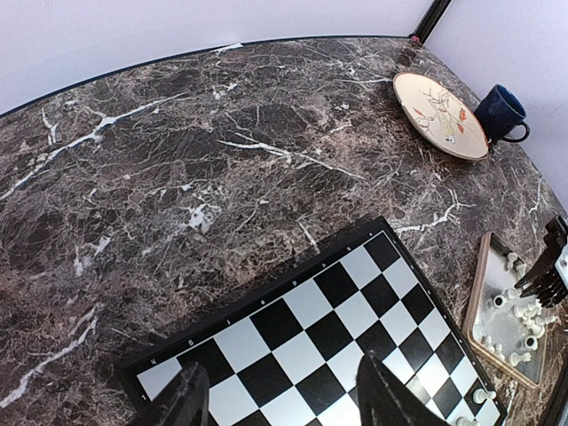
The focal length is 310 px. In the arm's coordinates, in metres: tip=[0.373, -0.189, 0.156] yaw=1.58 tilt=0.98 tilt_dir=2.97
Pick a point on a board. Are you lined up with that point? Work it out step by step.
Board: at (280, 354)
Going straight down, the gripper lands at: (237, 377)
Gap right in the picture ≈ 0.032 m
Gap up in the picture ≈ 0.019 m
Picture right, in the arm's axes = (cos(yaw), sin(yaw)) = (cos(1.58), sin(1.58)) = (-0.009, 1.000)
Picture up, in the arm's axes = (-sin(yaw), cos(yaw)) = (-1.000, -0.009)
Move = gap right × picture right + gap up × picture up = 0.032 × (-0.009, 1.000) + 0.019 × (-1.000, -0.009) = (-0.019, 0.032) m
Goal = tip + move = (0.373, -0.189) + (-0.019, 0.032) = (0.354, -0.157) m
Length of the move = √((-0.019)² + 0.032²) = 0.037 m
Lined up (within 0.02 m)? 0.037 ≥ 0.02, so no
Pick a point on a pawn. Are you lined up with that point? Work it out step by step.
Pawn: at (480, 395)
Going straight down, the gripper lands at: (237, 377)
Gap right in the picture ≈ 0.238 m
Gap up in the picture ≈ -0.045 m
Picture right, in the arm's axes = (cos(yaw), sin(yaw)) = (cos(1.58), sin(1.58)) = (-0.009, 1.000)
Picture up, in the arm's axes = (-sin(yaw), cos(yaw)) = (-1.000, -0.009)
Move = gap right × picture right + gap up × picture up = 0.238 × (-0.009, 1.000) + (-0.045) × (-1.000, -0.009) = (0.043, 0.238) m
Goal = tip + move = (0.373, -0.189) + (0.043, 0.238) = (0.416, 0.049) m
Length of the move = √(0.043² + 0.238²) = 0.242 m
Lined up (within 0.02 m)? 0.242 ≥ 0.02, so no
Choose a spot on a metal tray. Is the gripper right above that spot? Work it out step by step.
Metal tray: at (485, 319)
Going straight down, the gripper lands at: (237, 377)
Gap right in the picture ≈ 0.291 m
Gap up in the picture ≈ 0.037 m
Picture right, in the arm's axes = (cos(yaw), sin(yaw)) = (cos(1.58), sin(1.58)) = (-0.009, 1.000)
Picture up, in the arm's axes = (-sin(yaw), cos(yaw)) = (-1.000, -0.009)
Move = gap right × picture right + gap up × picture up = 0.291 × (-0.009, 1.000) + 0.037 × (-1.000, -0.009) = (-0.040, 0.291) m
Goal = tip + move = (0.373, -0.189) + (-0.040, 0.291) = (0.333, 0.102) m
Length of the move = √((-0.040)² + 0.291²) = 0.294 m
Lined up (within 0.02 m)? 0.294 ≥ 0.02, so no
